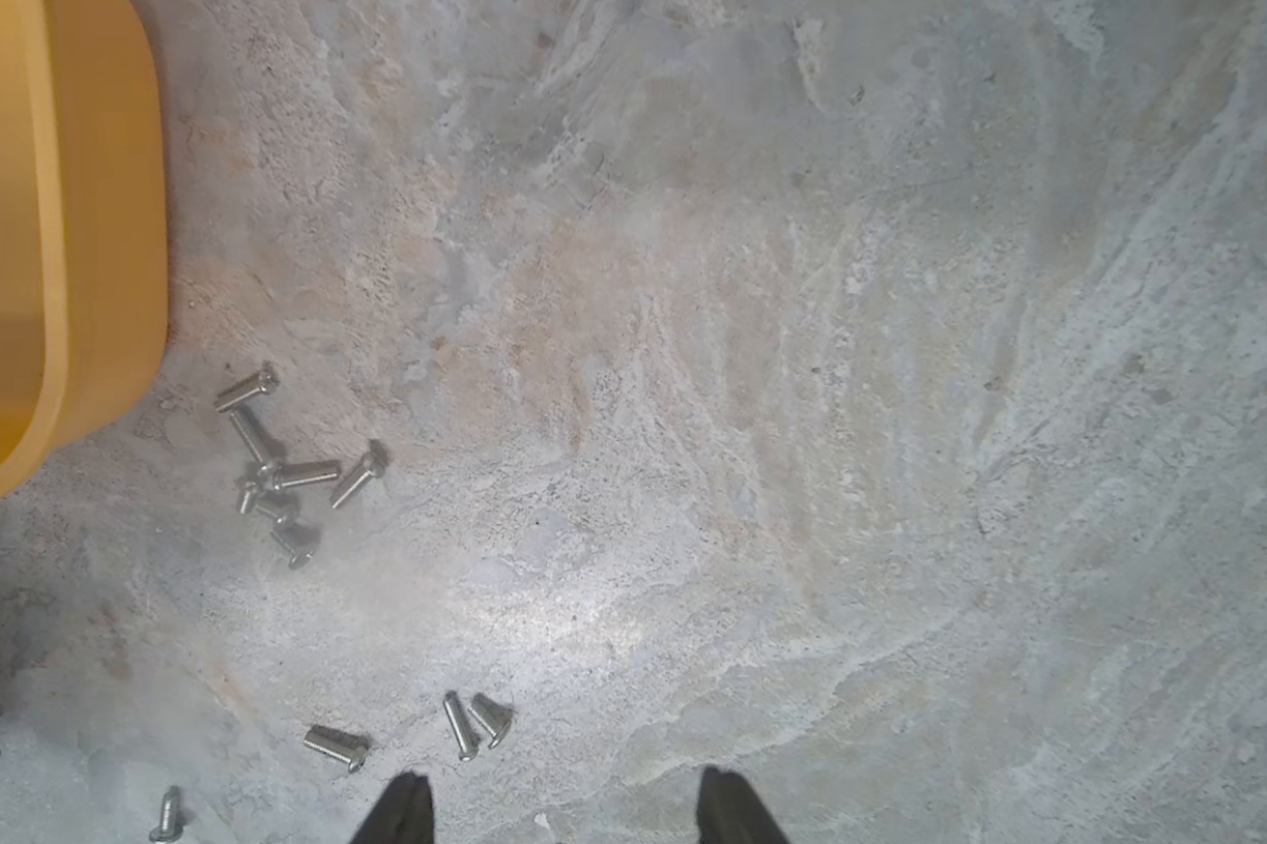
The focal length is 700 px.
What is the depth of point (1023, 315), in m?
0.222
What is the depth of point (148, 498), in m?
0.256
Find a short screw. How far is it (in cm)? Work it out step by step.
Location: (370, 466)
Endpoints: (338, 508), (384, 449)
Apparent size = √((384 − 338)² + (508 − 449)²) = 75 px
Actual size ≈ 2.6 cm
Distance from the camera = focal length × actual size / apparent size = 700 × 2.6 / 75 = 24.3 cm
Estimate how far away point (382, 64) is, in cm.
22.2
